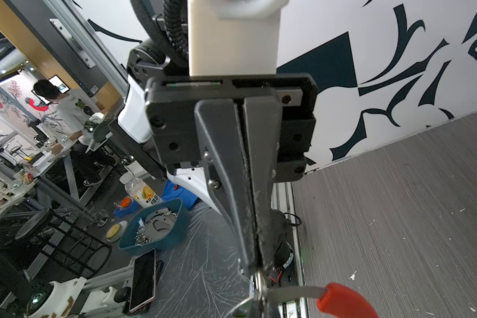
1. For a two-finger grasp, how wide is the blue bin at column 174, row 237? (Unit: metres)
Best guess: 0.257 metres.
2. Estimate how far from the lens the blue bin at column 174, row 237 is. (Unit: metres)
The depth is 0.738 metres.
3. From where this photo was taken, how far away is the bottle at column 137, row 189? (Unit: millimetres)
Somewhere near 833 millimetres.
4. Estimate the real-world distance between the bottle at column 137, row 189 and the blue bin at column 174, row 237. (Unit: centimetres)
Roughly 23.7 centimetres in a straight line.
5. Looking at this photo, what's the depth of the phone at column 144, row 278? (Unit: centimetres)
Roughly 68.1 centimetres.
